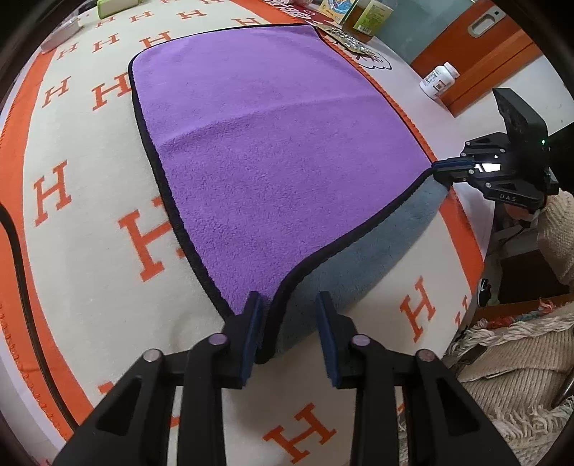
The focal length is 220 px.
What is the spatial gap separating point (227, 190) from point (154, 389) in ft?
0.392

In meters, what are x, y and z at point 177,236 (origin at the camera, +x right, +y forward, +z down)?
(-0.065, 0.122, -0.004)

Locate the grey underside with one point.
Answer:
[358, 265]

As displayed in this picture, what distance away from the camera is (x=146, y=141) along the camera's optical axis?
0.126m

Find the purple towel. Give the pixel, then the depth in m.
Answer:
[272, 143], 0.156 m

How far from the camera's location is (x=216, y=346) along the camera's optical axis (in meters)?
0.071

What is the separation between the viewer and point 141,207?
120mm

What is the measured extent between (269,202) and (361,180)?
8.7 centimetres

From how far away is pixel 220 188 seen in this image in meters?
0.136

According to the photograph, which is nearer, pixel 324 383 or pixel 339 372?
pixel 339 372

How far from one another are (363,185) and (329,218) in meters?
0.051

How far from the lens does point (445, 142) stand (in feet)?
0.931

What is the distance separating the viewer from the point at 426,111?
11.45 inches

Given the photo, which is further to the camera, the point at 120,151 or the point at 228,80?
the point at 228,80

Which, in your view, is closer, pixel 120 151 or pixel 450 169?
pixel 120 151

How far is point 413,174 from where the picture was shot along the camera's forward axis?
0.206m

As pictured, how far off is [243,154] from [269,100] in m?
0.068

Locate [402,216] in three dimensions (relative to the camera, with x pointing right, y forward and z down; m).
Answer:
(0.106, 0.179, -0.024)

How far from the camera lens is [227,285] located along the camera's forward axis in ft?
0.408
